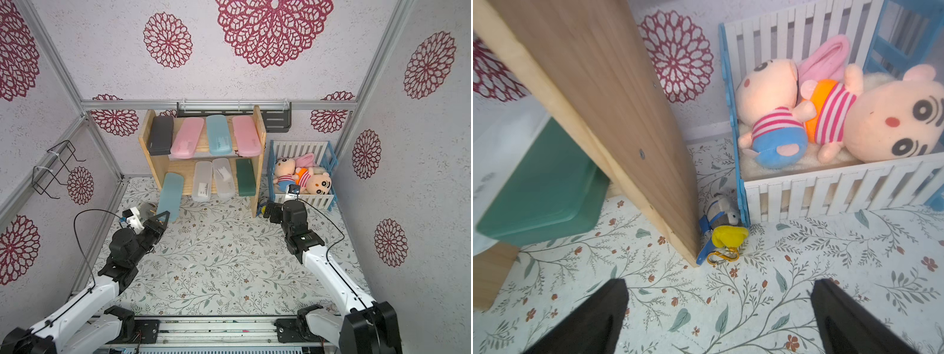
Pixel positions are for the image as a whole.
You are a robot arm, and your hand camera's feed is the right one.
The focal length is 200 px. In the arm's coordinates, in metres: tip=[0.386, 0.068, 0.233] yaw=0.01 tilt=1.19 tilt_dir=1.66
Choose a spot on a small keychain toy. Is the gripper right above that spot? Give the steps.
Small keychain toy: at (728, 237)
Spot straight below the gripper: (754, 339)
Gap right in the picture ≈ -0.024 m
Gap up in the picture ≈ 0.111 m
Picture right, in the arm's axes = (cos(yaw), sin(yaw)) = (cos(0.01), sin(0.01)) = (1.000, 0.010)
Picture up, in the arm's axes = (-sin(yaw), cos(yaw)) = (-0.010, 1.000)
Move = gap right * picture right + gap up * picture up = -0.024 * (1.000, 0.010) + 0.111 * (-0.010, 1.000) = (-0.025, 0.111) m
New position = tip + move = (0.386, 0.068) + (-0.025, 0.111) = (0.361, 0.179) m
Length of the move = sqrt((-0.025)^2 + 0.111^2) = 0.114 m
Lined up (within 0.02 m)? 0.114 >= 0.02, so no
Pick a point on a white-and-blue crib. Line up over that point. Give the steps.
White-and-blue crib: at (839, 190)
Spot straight below the gripper: (754, 339)
Gap right in the picture ≈ 0.139 m
Gap up in the picture ≈ 0.150 m
Picture right, in the arm's axes = (cos(yaw), sin(yaw)) = (cos(0.01), sin(0.01)) = (1.000, 0.010)
Picture up, in the arm's axes = (-sin(yaw), cos(yaw)) = (-0.010, 1.000)
Move = gap right * picture right + gap up * picture up = 0.139 * (1.000, 0.010) + 0.150 * (-0.010, 1.000) = (0.138, 0.151) m
New position = tip + move = (0.386, 0.068) + (0.138, 0.151) = (0.524, 0.219) m
Length of the move = sqrt(0.138^2 + 0.151^2) = 0.205 m
Lined up before the move (within 0.02 m)? 0.205 >= 0.02, so no
